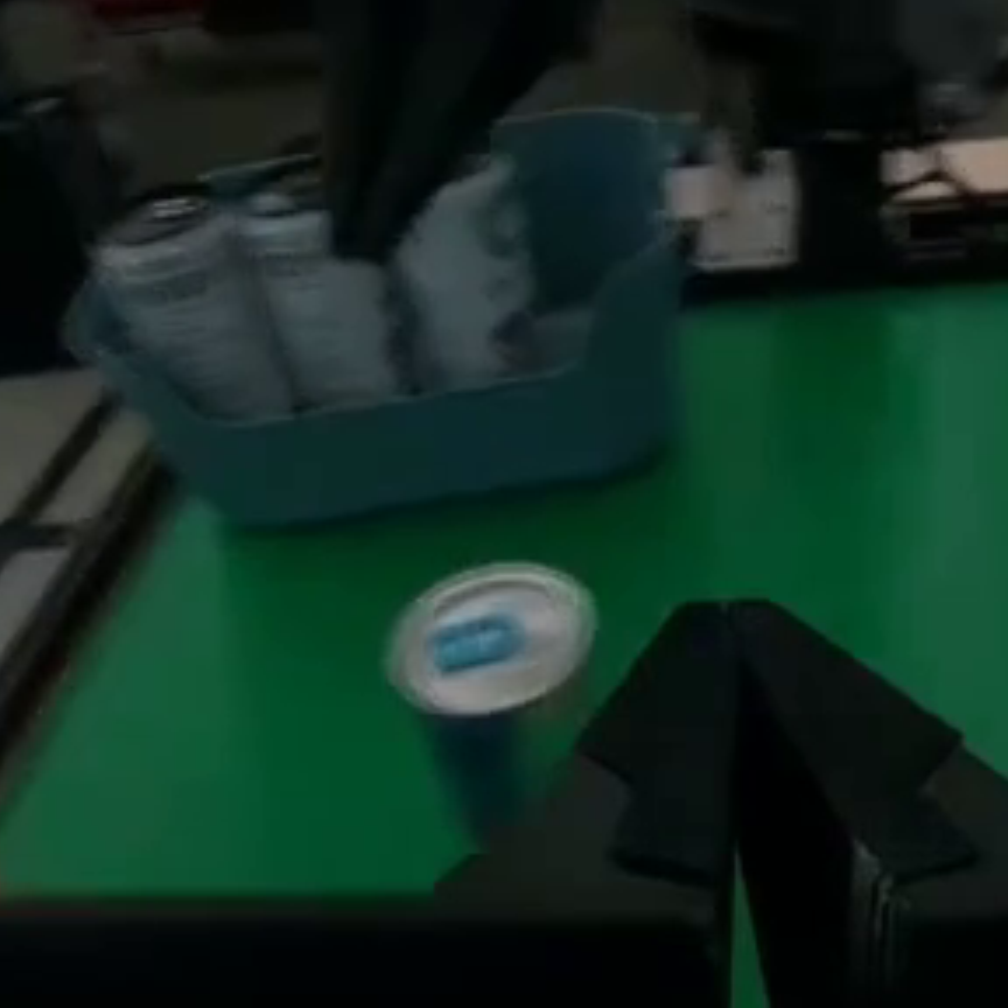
Measured along its longest side, the silvery-topped can @ column 176, row 285 is about 10.1 cm.
The silvery-topped can @ column 176, row 285 is approximately 5.7 cm in width.
